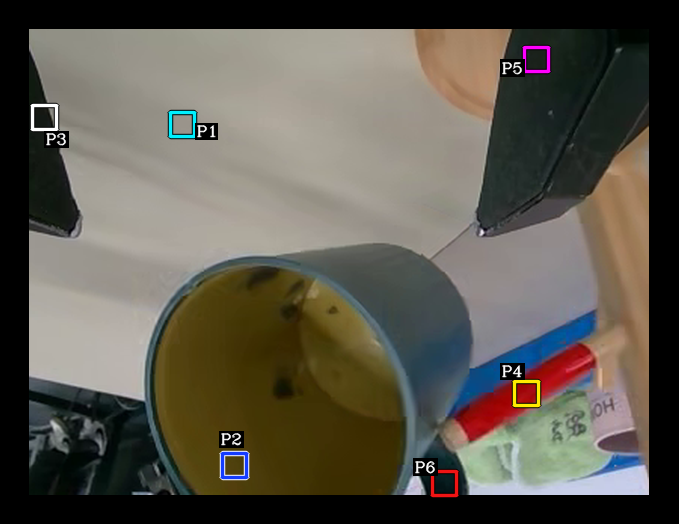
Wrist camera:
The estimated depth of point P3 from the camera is 8.9 cm.
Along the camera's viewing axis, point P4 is 17.1 cm out.
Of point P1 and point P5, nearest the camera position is point P5.
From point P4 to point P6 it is 5.4 cm.
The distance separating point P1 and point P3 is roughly 26.6 cm.
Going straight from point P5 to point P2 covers 14.7 cm.
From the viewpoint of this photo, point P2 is 17.9 cm away.
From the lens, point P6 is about 20.5 cm away.
